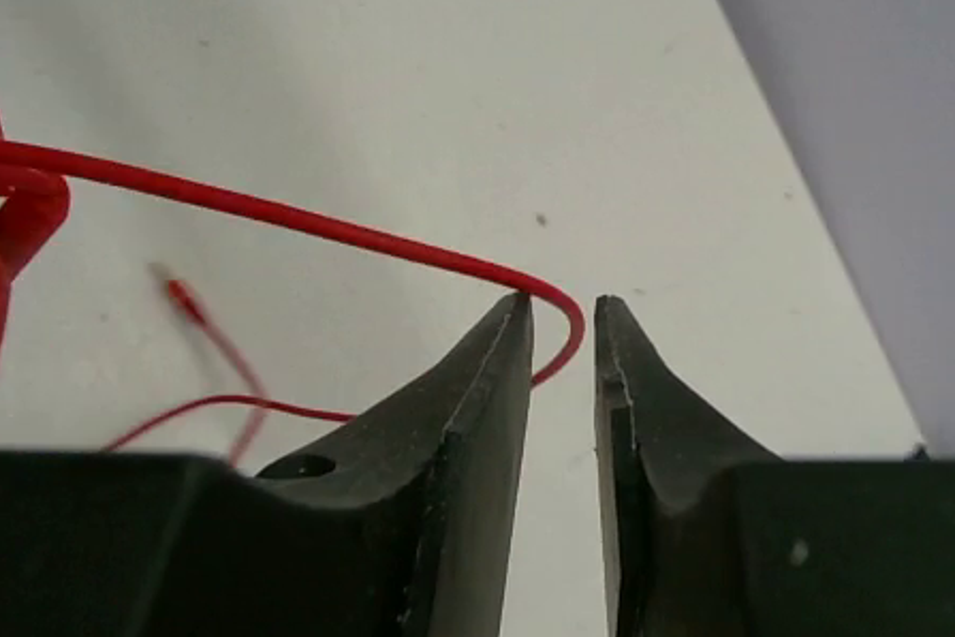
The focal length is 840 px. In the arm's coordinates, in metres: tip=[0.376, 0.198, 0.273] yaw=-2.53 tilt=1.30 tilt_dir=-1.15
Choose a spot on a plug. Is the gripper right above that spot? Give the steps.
Plug: at (184, 304)
Spot straight below the gripper: (231, 436)
Error right in the picture: about -0.027 m
Error up in the picture: about 0.051 m
Picture right, in the arm's axes = (cos(yaw), sin(yaw)) = (cos(-2.53), sin(-2.53)) = (-0.819, -0.574)
Picture up, in the arm's axes = (-sin(yaw), cos(yaw)) = (0.574, -0.819)
Move = error right * picture right + error up * picture up = -0.027 * (-0.819, -0.574) + 0.051 * (0.574, -0.819) = (0.051, -0.026) m
Goal = tip + move = (0.376, 0.198) + (0.051, -0.026) = (0.427, 0.172) m
Distance to move = sqrt(0.051^2 + (-0.026)^2) = 0.057 m
Lined up (within 0.02 m)? 0.057 >= 0.02, so no
